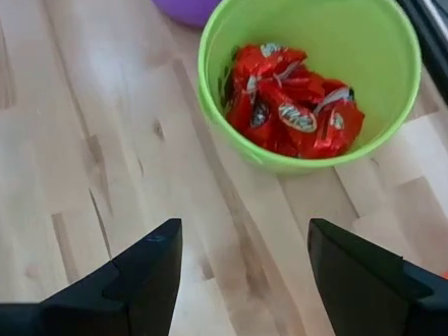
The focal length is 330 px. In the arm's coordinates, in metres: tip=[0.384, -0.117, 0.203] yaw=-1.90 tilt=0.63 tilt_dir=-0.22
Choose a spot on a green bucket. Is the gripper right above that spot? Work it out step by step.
Green bucket: pixel (306, 74)
Where the gripper would land: (252, 260)
Offset right in the image ≈ 0.052 m
Offset up in the image ≈ 0.158 m
Image right, in the arm's axes = (cos(yaw), sin(yaw)) = (cos(-1.90), sin(-1.90)) = (-0.323, -0.946)
Image up, in the arm's axes = (-sin(yaw), cos(yaw)) = (0.946, -0.323)
Move = offset right · image right + offset up · image up = 0.052 · (-0.323, -0.946) + 0.158 · (0.946, -0.323) = (0.133, -0.100) m
New position = tip + move = (0.384, -0.117) + (0.133, -0.100) = (0.517, -0.217) m
Distance to move = √(0.133² + (-0.100)²) = 0.166 m
Lined up (within 0.02 m)? 0.166 ≥ 0.02, so no
